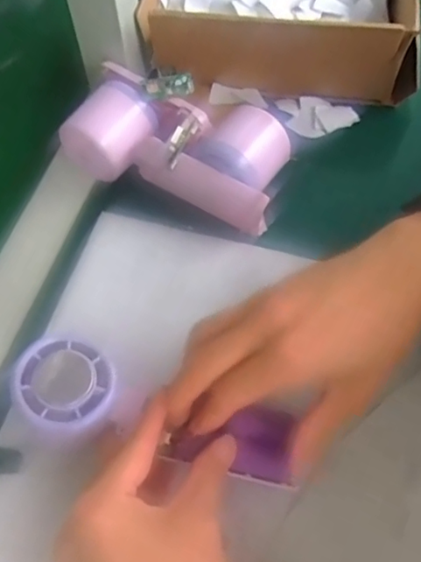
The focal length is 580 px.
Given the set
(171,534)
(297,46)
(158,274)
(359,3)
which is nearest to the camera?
(171,534)

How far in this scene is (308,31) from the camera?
0.434 meters

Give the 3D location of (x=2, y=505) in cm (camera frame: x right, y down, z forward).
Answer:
(-11.8, 12.7, 32.7)

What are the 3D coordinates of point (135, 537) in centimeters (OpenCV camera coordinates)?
(-3.3, 11.2, 25.1)

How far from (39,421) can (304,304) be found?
14.6 cm

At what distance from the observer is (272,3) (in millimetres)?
476

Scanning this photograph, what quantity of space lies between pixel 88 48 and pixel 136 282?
198 mm

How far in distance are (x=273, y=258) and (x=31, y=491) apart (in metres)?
0.211

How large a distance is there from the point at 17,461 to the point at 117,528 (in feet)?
0.371

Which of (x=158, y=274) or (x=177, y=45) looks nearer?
(x=158, y=274)

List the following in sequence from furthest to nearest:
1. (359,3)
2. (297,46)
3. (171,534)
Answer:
(359,3), (297,46), (171,534)

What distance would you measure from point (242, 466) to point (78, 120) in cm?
27.2

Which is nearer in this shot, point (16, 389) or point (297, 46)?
point (16, 389)

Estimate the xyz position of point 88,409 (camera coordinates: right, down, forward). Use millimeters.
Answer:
(-64, 67, 304)

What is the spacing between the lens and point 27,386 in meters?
0.304

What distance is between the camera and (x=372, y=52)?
0.442m

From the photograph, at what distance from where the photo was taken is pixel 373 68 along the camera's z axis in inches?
17.86

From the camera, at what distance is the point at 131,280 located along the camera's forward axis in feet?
1.283

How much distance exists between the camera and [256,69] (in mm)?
475

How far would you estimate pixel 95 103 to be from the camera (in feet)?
1.407

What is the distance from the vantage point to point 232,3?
46.9cm

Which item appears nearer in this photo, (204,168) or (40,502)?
(40,502)

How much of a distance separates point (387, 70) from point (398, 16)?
9.0cm
